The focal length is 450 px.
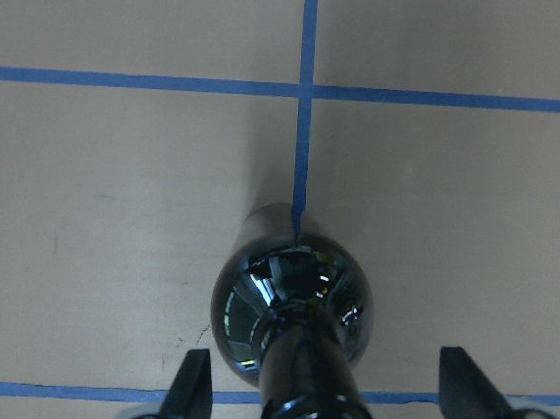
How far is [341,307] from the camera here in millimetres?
184

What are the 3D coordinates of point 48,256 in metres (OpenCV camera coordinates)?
(-0.175, 0.035, 0.346)

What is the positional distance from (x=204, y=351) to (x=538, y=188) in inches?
12.25

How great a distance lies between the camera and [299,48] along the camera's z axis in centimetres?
33.3

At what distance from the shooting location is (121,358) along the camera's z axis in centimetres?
35.8

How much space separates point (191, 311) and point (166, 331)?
2.5 centimetres

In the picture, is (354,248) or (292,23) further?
(354,248)

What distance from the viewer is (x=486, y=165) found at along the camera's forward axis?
34.8 centimetres

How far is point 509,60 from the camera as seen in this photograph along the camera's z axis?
13.33 inches

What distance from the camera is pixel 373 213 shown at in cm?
35.0

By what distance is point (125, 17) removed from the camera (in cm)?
32.7

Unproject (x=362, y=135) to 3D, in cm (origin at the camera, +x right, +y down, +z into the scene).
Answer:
(6.3, -5.6, 34.2)

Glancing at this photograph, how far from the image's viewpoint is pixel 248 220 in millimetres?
336

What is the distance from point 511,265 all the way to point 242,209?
21.8 cm

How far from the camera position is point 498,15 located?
0.33 m

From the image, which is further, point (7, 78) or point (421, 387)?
point (421, 387)

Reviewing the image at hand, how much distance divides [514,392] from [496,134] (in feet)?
0.70

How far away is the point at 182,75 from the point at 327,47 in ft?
0.36

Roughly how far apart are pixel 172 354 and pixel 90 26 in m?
0.25

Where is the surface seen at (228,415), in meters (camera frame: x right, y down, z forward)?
(-0.041, 0.165, 0.366)

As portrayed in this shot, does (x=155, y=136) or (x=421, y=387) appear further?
(x=421, y=387)
